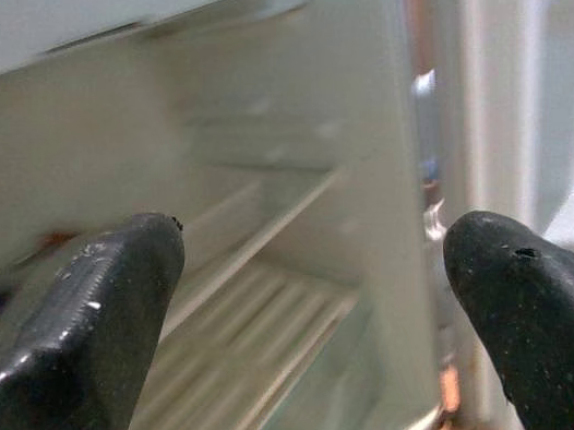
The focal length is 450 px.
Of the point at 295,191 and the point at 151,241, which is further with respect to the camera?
the point at 295,191

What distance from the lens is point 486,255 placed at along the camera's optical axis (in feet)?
0.288

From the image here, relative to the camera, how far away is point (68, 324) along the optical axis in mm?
61

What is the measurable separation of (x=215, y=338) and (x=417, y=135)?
12.75 inches

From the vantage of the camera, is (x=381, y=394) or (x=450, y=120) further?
(x=381, y=394)

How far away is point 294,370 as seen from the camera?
18.76 inches

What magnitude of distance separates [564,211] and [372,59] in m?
0.202

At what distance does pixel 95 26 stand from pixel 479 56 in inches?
9.92

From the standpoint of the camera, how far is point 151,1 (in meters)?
0.291

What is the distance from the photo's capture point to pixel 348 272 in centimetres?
54.1

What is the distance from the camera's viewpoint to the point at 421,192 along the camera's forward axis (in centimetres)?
43.2

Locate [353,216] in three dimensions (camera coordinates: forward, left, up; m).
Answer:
(0.489, -0.074, -0.002)

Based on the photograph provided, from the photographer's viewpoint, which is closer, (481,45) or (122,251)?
(122,251)

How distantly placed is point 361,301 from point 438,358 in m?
0.129

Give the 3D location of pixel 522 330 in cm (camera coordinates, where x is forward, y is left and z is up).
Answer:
(7.6, -4.1, -2.0)

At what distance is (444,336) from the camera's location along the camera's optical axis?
1.745ft

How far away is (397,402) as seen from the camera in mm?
643

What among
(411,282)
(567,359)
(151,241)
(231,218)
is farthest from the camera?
(411,282)

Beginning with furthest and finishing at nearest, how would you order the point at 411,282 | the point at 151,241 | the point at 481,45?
the point at 411,282
the point at 481,45
the point at 151,241

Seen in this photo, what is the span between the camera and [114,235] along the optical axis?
8.4cm

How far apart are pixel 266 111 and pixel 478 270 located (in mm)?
404

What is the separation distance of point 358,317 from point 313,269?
82mm

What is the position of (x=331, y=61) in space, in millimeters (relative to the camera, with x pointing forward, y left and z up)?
(395, -40, 138)
